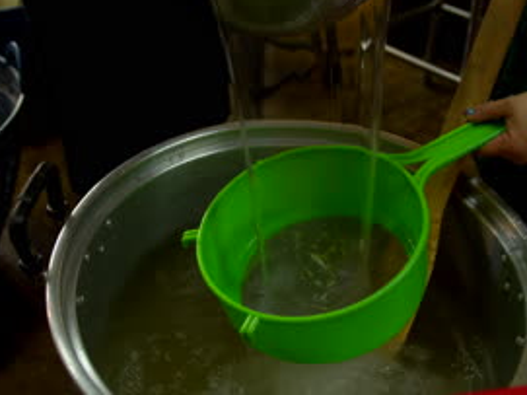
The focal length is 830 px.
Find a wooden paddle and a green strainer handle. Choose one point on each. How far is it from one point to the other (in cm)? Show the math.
Wooden paddle: at (479, 82), depth ≈ 87.2 cm
Green strainer handle: at (448, 148), depth ≈ 83.3 cm
Difference in the image plane ≈ 8.0 cm
Depth difference = 87.2 − 83.3 = 3.9 cm
Straight-line distance = √(difference in the image plane² + depth difference²) = √(8.0² + 3.9²) = 8.9 cm
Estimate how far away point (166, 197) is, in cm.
95.4
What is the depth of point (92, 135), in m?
1.34
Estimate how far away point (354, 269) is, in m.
0.98
